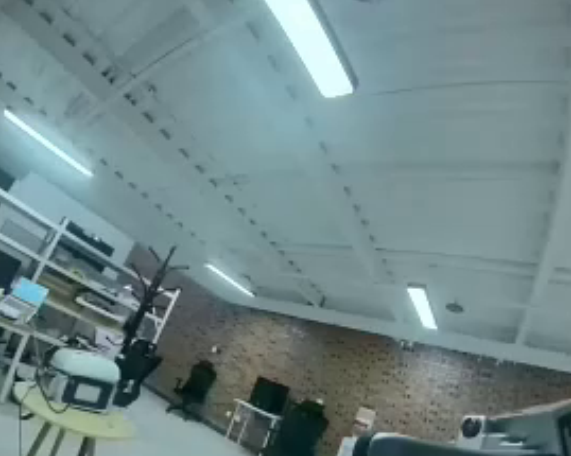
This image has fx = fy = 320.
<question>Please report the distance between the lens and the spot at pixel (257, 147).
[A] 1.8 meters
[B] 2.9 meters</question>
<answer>B</answer>
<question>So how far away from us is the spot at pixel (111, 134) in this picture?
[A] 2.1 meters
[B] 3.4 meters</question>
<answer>B</answer>
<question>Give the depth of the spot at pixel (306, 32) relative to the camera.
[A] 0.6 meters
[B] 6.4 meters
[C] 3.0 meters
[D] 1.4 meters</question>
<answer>D</answer>
